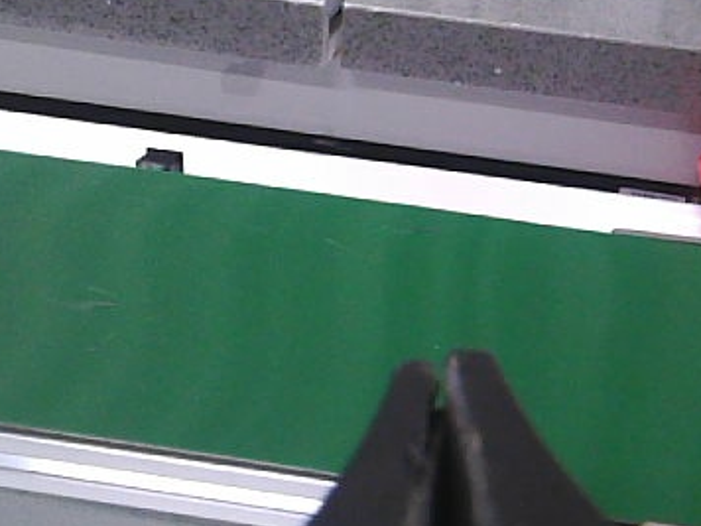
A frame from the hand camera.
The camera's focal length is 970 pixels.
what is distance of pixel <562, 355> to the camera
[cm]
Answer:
It's about 31.2 cm away.
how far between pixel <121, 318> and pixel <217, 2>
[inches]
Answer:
Around 10.7 in.
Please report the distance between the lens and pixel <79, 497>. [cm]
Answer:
28.0 cm from the camera.
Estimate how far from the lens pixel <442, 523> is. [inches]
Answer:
3.5 in, roughly.
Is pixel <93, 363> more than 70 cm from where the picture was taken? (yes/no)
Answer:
no
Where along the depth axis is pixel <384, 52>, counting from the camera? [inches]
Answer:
It's 21.0 in away.
